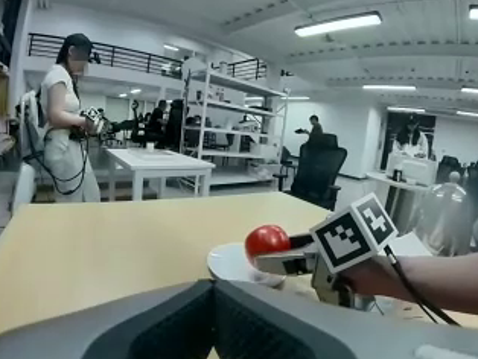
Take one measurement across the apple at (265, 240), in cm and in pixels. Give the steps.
Physical size ≈ 7.7 cm
Edges: (244, 245), (288, 235)
Apparent size = √((288 − 244)² + (245 − 235)²) = 45 px
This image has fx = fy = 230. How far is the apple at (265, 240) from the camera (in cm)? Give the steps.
Distance = focal length × physical size / apparent size = 230 × 7.7 / 45 = 39.4 cm
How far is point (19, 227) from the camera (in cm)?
42.7
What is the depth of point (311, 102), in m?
5.428
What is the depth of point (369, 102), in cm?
459.0
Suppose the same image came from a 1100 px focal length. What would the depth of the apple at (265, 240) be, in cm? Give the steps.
Distance = focal length × physical size / apparent size = 1100 × 7.7 / 45 = 188.2 cm
